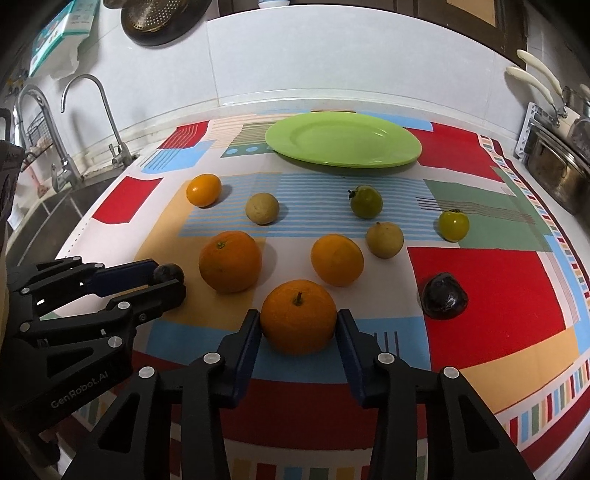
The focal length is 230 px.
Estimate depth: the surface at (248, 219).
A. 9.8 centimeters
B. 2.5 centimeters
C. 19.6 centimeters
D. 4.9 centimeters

C.

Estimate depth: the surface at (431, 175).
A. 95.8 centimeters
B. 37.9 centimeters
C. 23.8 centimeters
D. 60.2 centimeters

C.

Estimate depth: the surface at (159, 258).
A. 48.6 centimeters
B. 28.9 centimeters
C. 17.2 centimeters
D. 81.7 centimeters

C.

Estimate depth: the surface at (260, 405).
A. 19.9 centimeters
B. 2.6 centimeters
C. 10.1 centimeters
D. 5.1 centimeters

C.

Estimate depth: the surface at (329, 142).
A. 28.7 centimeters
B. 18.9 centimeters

A.

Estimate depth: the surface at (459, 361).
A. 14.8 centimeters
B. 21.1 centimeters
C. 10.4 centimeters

C.

